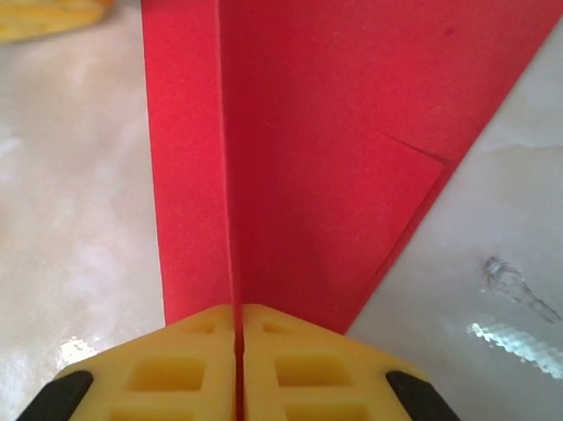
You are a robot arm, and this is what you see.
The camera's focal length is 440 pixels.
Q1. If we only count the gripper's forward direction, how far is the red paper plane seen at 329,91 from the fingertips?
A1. 29 mm

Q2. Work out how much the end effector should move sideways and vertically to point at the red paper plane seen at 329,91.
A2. 20 mm to the right, 43 mm up

